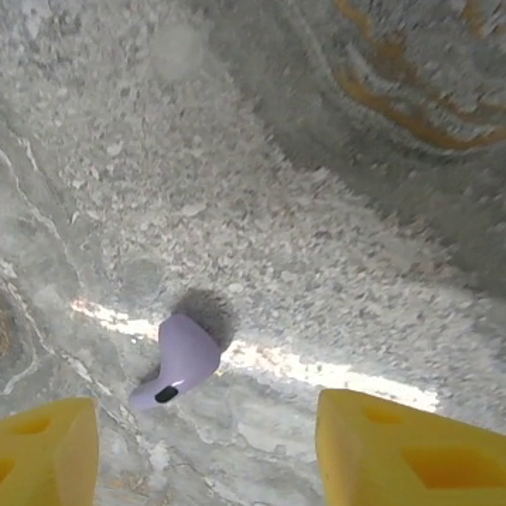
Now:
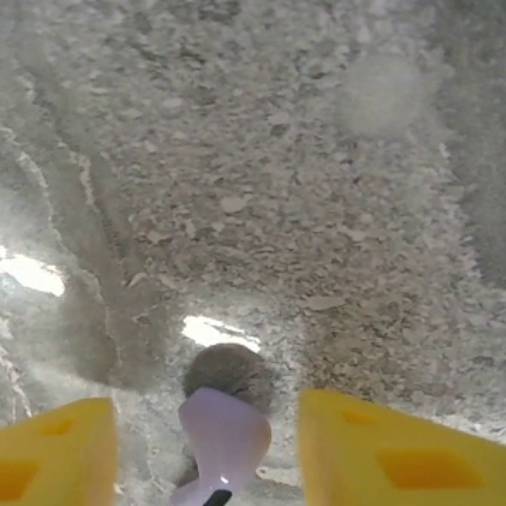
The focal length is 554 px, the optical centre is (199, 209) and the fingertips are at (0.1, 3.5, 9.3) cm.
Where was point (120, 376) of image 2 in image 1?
[85, 294]
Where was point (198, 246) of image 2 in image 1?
[103, 185]
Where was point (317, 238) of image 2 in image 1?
[171, 161]
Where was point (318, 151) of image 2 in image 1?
[152, 100]
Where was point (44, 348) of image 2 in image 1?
[36, 280]
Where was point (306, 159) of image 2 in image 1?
[146, 107]
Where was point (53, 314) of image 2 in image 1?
[34, 253]
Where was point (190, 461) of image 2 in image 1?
[149, 361]
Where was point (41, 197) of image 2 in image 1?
[10, 172]
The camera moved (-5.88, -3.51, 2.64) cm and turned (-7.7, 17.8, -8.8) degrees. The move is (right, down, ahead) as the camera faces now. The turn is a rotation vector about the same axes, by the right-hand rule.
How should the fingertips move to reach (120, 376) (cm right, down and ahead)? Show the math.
Match in image 1: (85, 294)
Lens distortion: small
Without the rotation = (85, 294) rotated by (7.7, -17.8, 8.8) degrees = (-118, 190)
Shift in x = -118 - 120 = -238 px
Pixels from centre = -118 - 199 = -317 px
Depth = (focal length * move right - pixels from centre * move ahead) / shift = (554 * (-5.88) - (-317) * 2.64) / (-238) = (-3257.52 - (-836.88)) / (-238) = -2420.64 / (-238) = 10.2 cm
Right of the camera = (x - centre x) * depth / focal length = (120 - 199) * 10.2 / 554 = -1.5 cm
Down from the camera = (y - centre y) * depth / focal length = (376 - 209) * 10.2 / 554 = 3.1 cm
From the fingertips = (right, down, depth) - fingertips = (-1.5, 3.1, 10.2) - (0.1, 3.5, 9.3) = (-1.6, -0.4, 0.9) cm
Between the fingers? maybe
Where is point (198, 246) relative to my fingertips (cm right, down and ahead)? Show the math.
Match in image 1: (103, 185)
Lens distortion: small
Without the rotation = (103, 185) rotated by (7.7, -17.8, 8.8) degrees = (-82, 71)
Shift in x = -82 - 198 = -280 px
Pixels from centre = -82 - 199 = -281 px
Depth = (focal length * move right - pixels from centre * move ahead) / shift = (554 * (-5.88) - (-281) * 2.64) / (-280) = (-3257.52 - (-741.84)) / (-280) = -2515.68 / (-280) = 9.0 cm
Right of the camera = (x - centre x) * depth / focal length = (198 - 199) * 9.0 / 554 = 0.0 cm
Down from the camera = (y - centre y) * depth / focal length = (246 - 209) * 9.0 / 554 = 0.6 cm
From the fingertips = (right, down, depth) - fingertips = (0.0, 0.6, 9.0) - (0.1, 3.5, 9.3) = (-0.1, -2.9, -0.3) cm
Between the fingers? no
